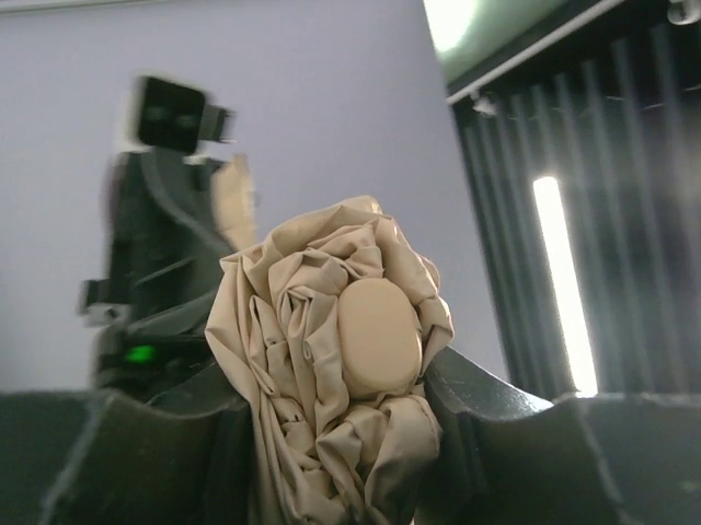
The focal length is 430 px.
Between the crumpled fabric at (319, 373) and point (206, 307), which is at greater depth? Answer: I think point (206, 307).
Let me know the depth of point (371, 504). In centimetres, please. Answer: Maybe 7.9 cm.
Depth reading at point (129, 68)? In centimetres, please. Answer: Depth: 72.2 cm.
what depth is point (413, 197) at
In centimetres, please. Answer: 89.7 cm.
What depth does the camera see point (191, 330) at? In centimetres, please. Answer: The camera is 20.4 cm from point (191, 330).
So is point (635, 304) further from the camera than 100 cm, would you say? Answer: Yes
